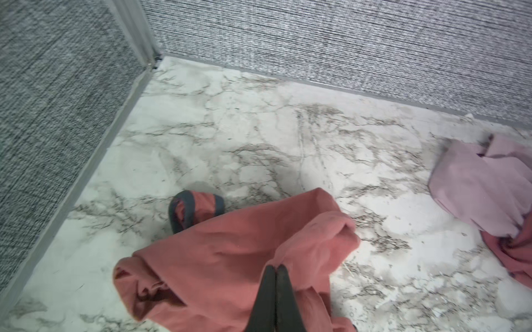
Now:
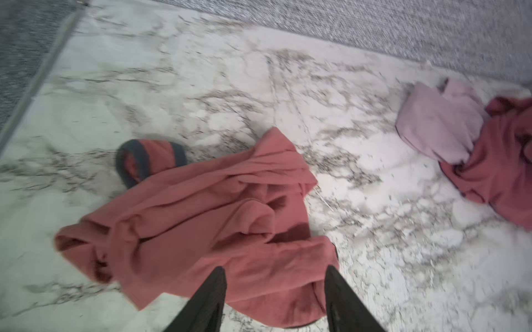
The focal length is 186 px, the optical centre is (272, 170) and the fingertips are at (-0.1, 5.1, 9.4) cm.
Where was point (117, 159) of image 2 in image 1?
[170, 206]
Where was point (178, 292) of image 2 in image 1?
out of view
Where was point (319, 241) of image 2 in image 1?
[340, 325]
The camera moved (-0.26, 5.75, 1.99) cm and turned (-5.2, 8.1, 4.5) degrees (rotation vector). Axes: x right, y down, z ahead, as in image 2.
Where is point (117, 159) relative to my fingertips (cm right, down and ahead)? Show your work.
In image 1: (170, 206)
Lens distortion: small
With the camera's turn undone = (170, 206) rotated by (5.2, -8.1, -4.5) degrees = (138, 201)
Parallax in y = 201 − 159 = 42 px
Pixels from centre = 201 − 170 = 31 px
Depth = (focal length × move down − pixels from centre × move ahead) ÷ parallax = (186 × 5.75 − 31 × 1.99) ÷ 42 = (1069.5 − 61.69) ÷ 42 = 1007.81 ÷ 42 = 24.0 cm
Right of the camera ≈ -20.2 cm
Down from the camera ≈ -1.3 cm
Offset = (right, down, depth) − fingertips = (-20.2, -1.3, 24.0) − (-0.1, 5.1, 9.4) = (-20.1, -6.4, 14.6) cm
Would the fingertips close on that exact spot? no
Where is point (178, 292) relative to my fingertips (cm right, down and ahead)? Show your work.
In image 1: out of view, so can't triangulate
Depth ≈ 18.8 cm
Right of the camera ≈ -9.6 cm
Down from the camera ≈ 11.6 cm
Offset = (right, down, depth) − fingertips = (-9.6, 11.6, 18.8) − (-0.1, 5.1, 9.4) = (-9.5, 6.5, 9.4) cm
Would the fingertips close on that exact spot? no
